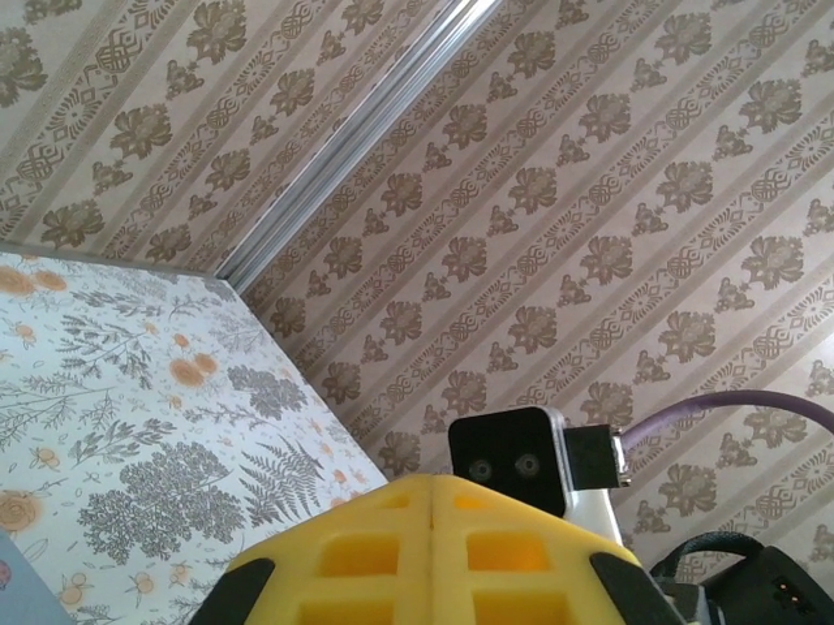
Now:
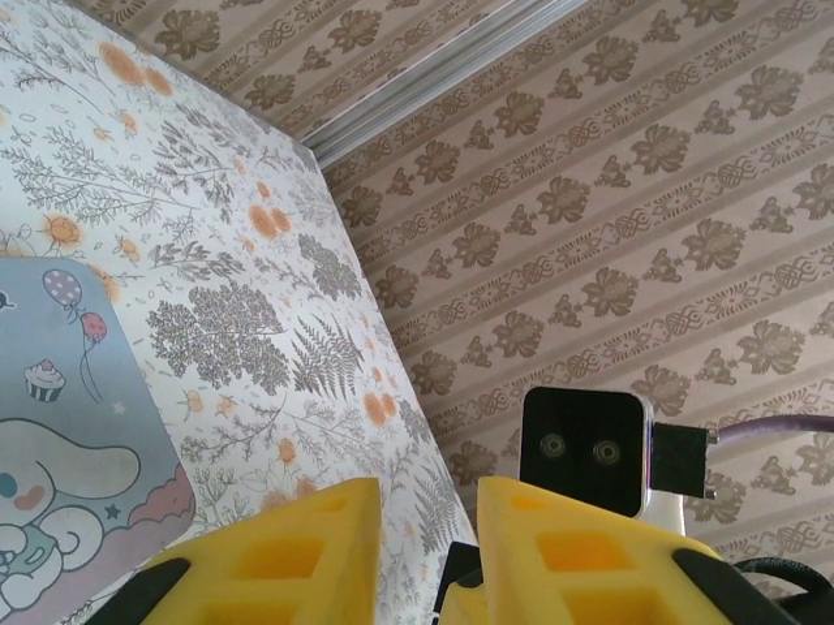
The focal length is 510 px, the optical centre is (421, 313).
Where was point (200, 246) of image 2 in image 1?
[123, 424]
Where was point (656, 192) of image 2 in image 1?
[542, 227]
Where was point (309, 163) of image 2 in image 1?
[226, 294]
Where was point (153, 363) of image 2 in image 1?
[92, 562]
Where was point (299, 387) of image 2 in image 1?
[256, 523]
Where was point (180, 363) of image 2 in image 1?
[122, 550]
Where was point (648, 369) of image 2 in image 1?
[590, 387]
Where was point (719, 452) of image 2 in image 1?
[680, 444]
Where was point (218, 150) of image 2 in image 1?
[125, 321]
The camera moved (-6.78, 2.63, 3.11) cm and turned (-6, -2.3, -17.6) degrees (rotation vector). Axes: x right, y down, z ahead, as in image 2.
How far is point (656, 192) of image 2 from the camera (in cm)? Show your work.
Same point in image 1: (542, 227)
Lens distortion: small
Without the rotation = (542, 227) rotated by (6, 2.3, 17.6) degrees = (596, 216)
Shift in x = 596 - 656 = -60 px
Pixels from centre = 596 - 421 = 175 px
Depth = (focal length * move right - pixels from centre * move ahead) / shift = (510 * (-6.78) - 175 * 3.11) / (-60) = (-3457.8 - 544.25) / (-60) = -4002.05 / (-60) = 66.7 cm
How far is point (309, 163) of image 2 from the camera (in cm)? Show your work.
Same point in image 1: (226, 294)
Lens distortion: small
Without the rotation = (226, 294) rotated by (6, 2.3, 17.6) degrees = (269, 186)
Shift in x = 269 - 309 = -40 px
Pixels from centre = 269 - 421 = -152 px
Depth = (focal length * move right - pixels from centre * move ahead) / shift = (510 * (-6.78) - (-152) * 3.11) / (-40) = (-3457.8 - (-472.72)) / (-40) = -2985.08 / (-40) = 74.6 cm
